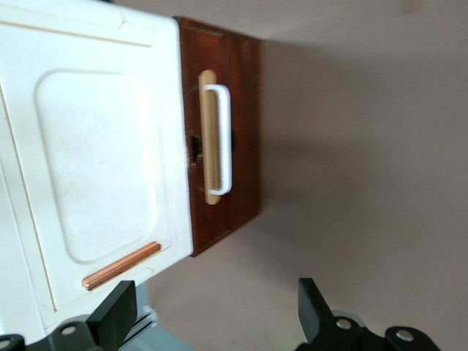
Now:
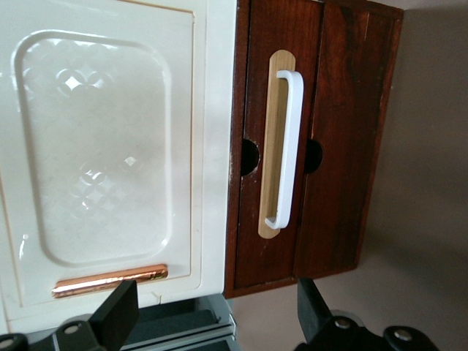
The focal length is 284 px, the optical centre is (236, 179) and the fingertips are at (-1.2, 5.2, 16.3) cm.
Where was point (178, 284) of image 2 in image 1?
[165, 255]
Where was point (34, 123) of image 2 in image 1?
[50, 146]
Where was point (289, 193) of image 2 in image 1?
[228, 168]
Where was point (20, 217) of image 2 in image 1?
[48, 231]
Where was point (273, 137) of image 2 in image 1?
[209, 131]
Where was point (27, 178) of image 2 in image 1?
[50, 194]
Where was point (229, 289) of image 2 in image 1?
[196, 248]
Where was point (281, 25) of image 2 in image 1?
[203, 52]
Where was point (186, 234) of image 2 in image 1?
[165, 214]
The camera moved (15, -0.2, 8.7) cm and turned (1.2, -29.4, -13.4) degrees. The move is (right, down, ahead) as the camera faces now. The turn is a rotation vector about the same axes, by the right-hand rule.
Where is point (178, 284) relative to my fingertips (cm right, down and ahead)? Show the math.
Match in image 1: (165, 255)
Lens distortion: small
Without the rotation = (165, 255) rotated by (-1.2, 29.4, 13.4) degrees = (296, 259)
Parallax in x = 296 − 178 = 118 px
Pixels from centre = 296 − 236 = 60 px
Depth = (focal length × move right − pixels from centre × move ahead) / parallax = (284 × 15 − 60 × 8.7) / 118 = (4260 − 522) / 118 = 3738 / 118 = 31.7 cm
Right of the camera = (x − centre x) × depth / focal length = (178 − 236) × 31.7 / 284 = -6.5 cm
Down from the camera = (y − centre y) × depth / focal length = (284 − 179) × 31.7 / 284 = 11.7 cm
From the fingertips = (right, down, depth) − fingertips = (-6.5, 11.7, 31.7) − (-1.2, 5.2, 16.3) = (-5.3, 6.5, 15.4) cm
If I closed now, would that point be between the fingertips? no
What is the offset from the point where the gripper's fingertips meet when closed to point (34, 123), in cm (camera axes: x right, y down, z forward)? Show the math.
Match in image 1: (50, 146)
Lens distortion: small
Without the rotation = (50, 146) rotated by (-1.2, 29.4, 13.4) degrees = (226, 137)
Parallax in x = 226 − 34 = 192 px
Pixels from centre = 226 − 236 = -10 px
Depth = (focal length × move right − pixels from centre × move ahead) / parallax = (284 × 15 − (-10) × 8.7) / 192 = (4260 − (-87)) / 192 = 4347 / 192 = 22.6 cm
Right of the camera ≈ -16.2 cm
Down from the camera ≈ -4.5 cm
From the fingertips = (right, down, depth) − fingertips = (-16.2, -4.5, 22.6) − (-1.2, 5.2, 16.3) = (-15.0, -9.7, 6.3) cm
If I closed now, would that point be between the fingertips? no
